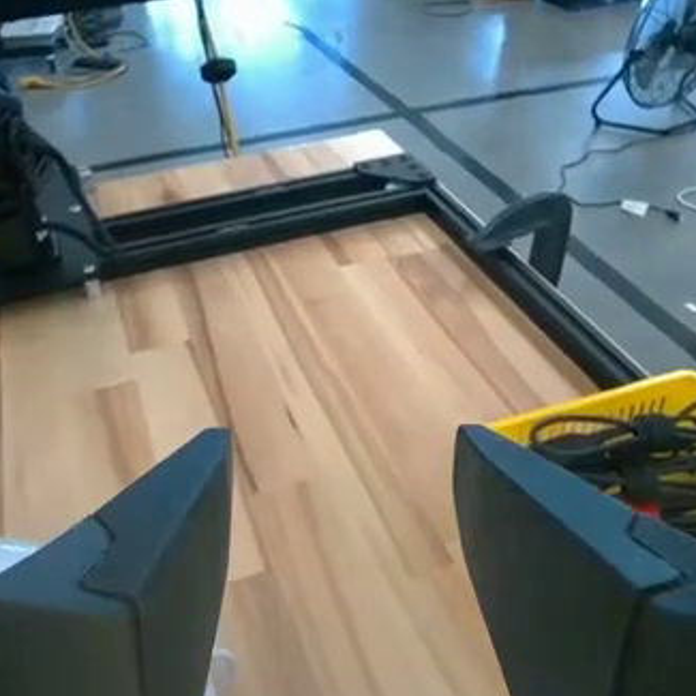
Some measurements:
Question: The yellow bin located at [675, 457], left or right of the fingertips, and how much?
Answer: Right: 19.2 centimetres

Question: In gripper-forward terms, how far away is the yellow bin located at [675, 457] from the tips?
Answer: 21.7 centimetres

